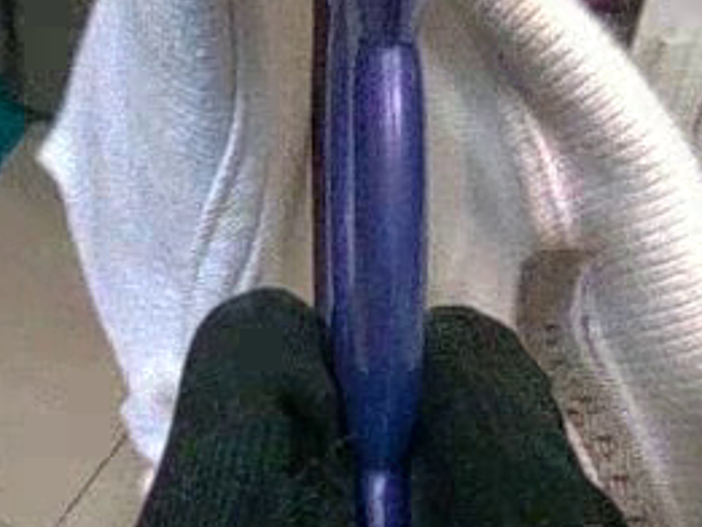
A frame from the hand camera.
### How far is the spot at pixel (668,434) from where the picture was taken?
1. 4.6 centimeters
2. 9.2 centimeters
2

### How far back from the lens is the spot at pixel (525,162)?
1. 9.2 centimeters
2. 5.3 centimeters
1

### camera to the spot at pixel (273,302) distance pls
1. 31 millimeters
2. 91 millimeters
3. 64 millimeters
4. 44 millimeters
2

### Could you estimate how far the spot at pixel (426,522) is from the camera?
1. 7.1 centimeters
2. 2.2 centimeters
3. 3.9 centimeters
1

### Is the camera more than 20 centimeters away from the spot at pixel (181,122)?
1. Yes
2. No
2

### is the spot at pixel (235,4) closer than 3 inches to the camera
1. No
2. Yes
1

